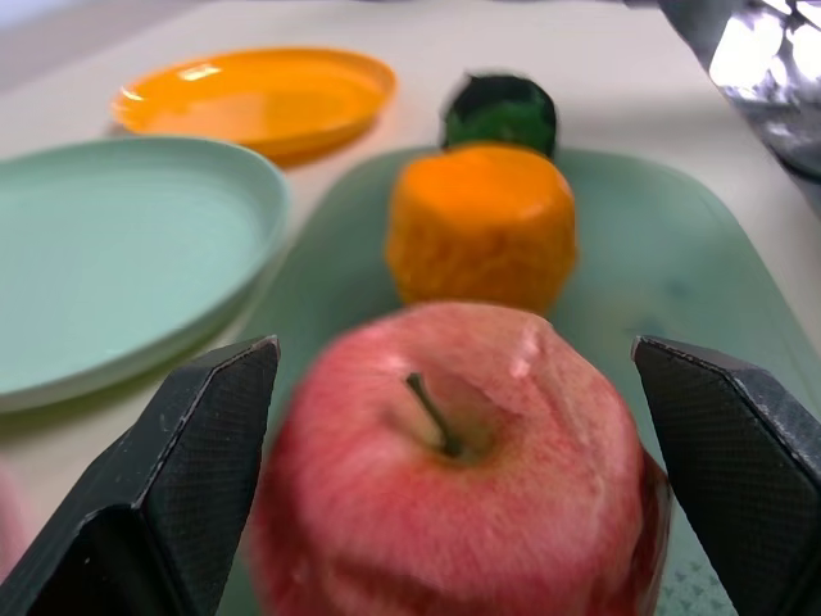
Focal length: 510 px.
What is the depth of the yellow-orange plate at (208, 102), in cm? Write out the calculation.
True span ≈ 18.6 cm
Edges: (113, 102), (384, 102)
Span in the image = 384 - 113 = 271 px
Depth = focal length · true span / span in the image = 510 · 18.6 / 271 = 35.0 cm
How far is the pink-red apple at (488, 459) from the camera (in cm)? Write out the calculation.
True span ≈ 6.4 cm
Edges: (267, 459), (651, 459)
Span in the image = 651 - 267 = 384 px
Depth = focal length · true span / span in the image = 510 · 6.4 / 384 = 8.5 cm
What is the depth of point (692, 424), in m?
0.080
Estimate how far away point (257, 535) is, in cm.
8.0
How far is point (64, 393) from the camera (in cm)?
15.7
